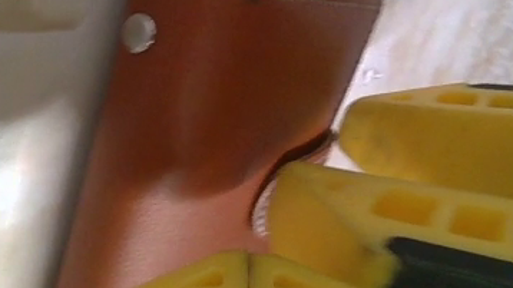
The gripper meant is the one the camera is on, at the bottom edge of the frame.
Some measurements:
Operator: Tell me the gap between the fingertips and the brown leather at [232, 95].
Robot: 1.3 inches
